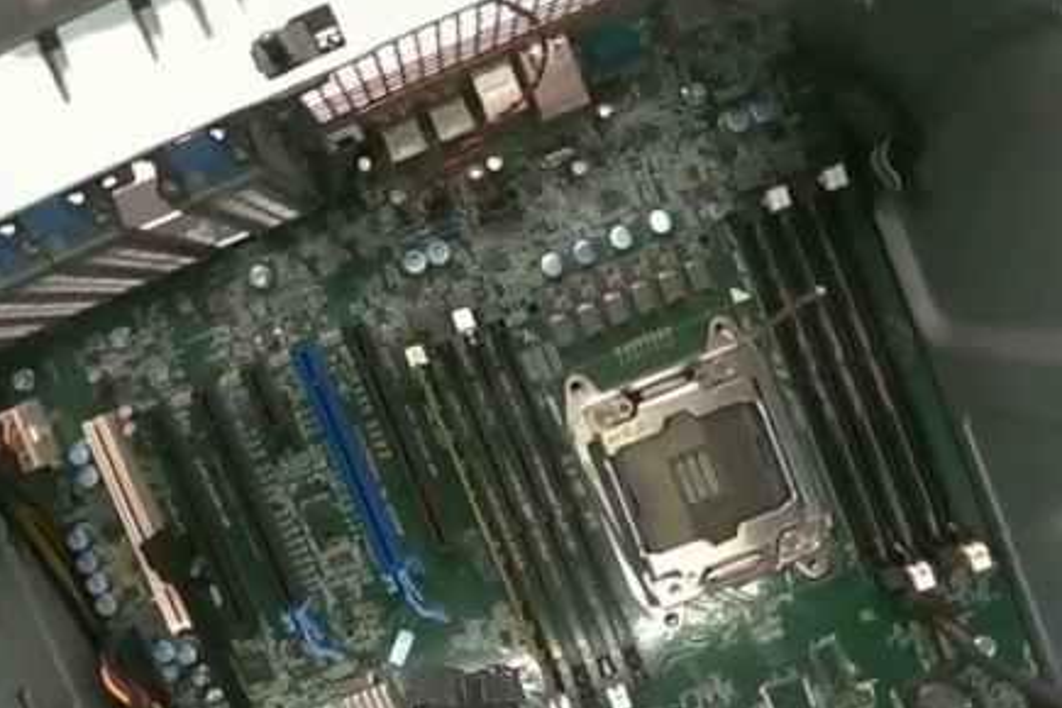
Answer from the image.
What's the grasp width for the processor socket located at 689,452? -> Best guess: 7.4 centimetres.
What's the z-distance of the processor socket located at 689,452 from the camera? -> The camera is 35.3 centimetres from the processor socket located at 689,452.
